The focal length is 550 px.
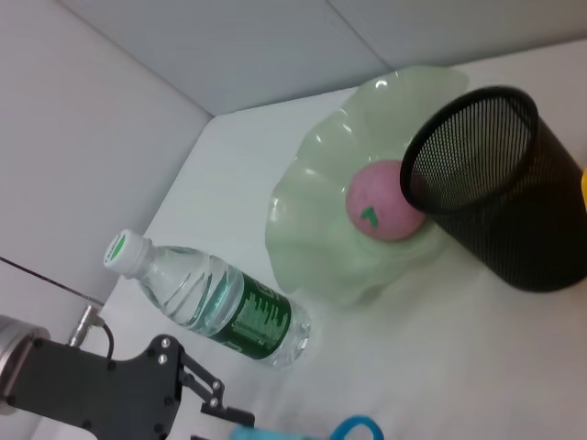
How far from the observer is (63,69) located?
0.80 m

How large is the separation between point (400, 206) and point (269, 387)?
0.20 meters

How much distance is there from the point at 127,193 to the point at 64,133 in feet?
0.41

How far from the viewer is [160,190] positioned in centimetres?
90.5

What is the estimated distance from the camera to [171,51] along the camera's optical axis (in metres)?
0.77

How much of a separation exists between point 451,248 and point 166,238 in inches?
19.50

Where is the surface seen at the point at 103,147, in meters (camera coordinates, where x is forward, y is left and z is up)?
(0.846, 0.297, 0.113)

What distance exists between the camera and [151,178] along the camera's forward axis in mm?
894

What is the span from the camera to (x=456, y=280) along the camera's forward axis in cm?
39.4

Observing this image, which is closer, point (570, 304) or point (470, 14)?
point (570, 304)

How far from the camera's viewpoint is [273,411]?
46.2 centimetres

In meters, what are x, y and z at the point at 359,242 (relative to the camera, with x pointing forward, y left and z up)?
(0.485, -0.052, -0.018)

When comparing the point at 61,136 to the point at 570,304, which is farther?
the point at 61,136

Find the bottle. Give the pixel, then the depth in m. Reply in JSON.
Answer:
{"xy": [209, 299], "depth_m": 0.417}

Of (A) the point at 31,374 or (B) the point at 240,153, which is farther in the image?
(B) the point at 240,153

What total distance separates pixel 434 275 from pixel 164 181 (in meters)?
0.60

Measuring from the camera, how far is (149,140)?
0.88 metres

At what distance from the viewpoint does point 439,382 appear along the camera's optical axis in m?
0.36
